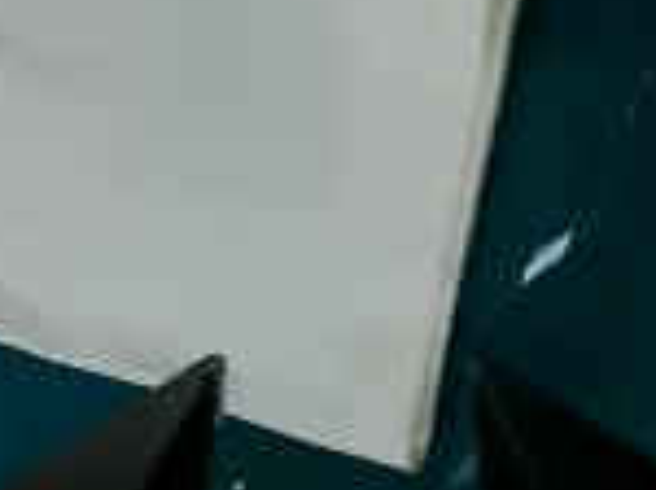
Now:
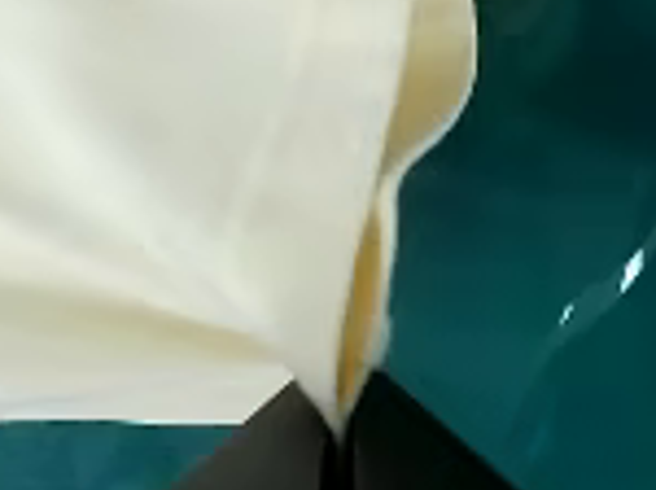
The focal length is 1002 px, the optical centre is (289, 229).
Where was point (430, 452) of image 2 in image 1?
on the gripper
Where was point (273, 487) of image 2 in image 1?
on the gripper
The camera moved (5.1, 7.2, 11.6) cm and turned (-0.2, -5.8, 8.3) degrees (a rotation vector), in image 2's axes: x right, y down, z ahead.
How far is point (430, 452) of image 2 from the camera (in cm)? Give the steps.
Same point in image 1: it moves with the camera, so can't triangulate
Depth by eye: about 15.0 cm
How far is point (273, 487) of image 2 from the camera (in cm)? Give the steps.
Same point in image 1: it moves with the camera, so can't triangulate
Depth by eye: about 13.8 cm
